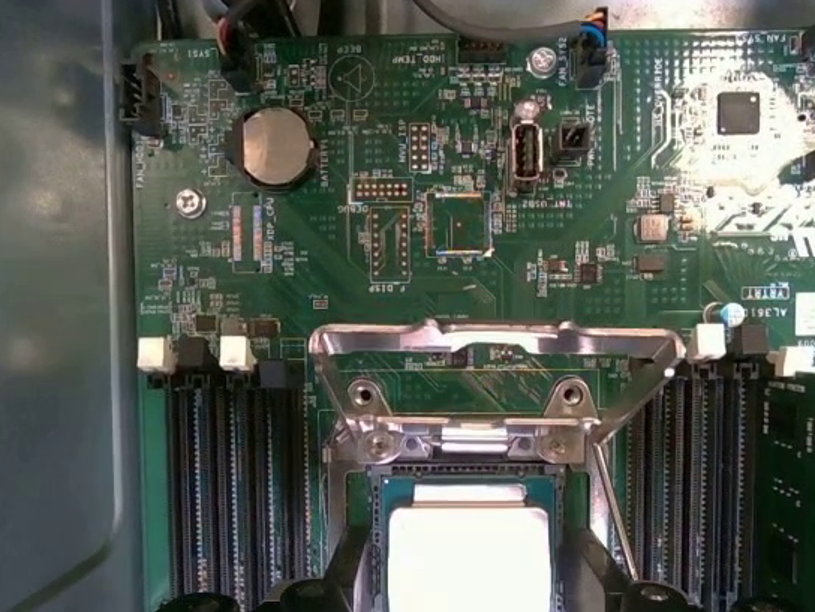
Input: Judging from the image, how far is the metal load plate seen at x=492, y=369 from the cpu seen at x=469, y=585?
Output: distance from the metal load plate to the cpu is roughly 5.7 cm
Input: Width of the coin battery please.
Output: The real-world width of the coin battery is close to 2.4 cm.
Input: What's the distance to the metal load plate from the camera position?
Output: In camera coordinates, the metal load plate has a depth of 16.0 cm.
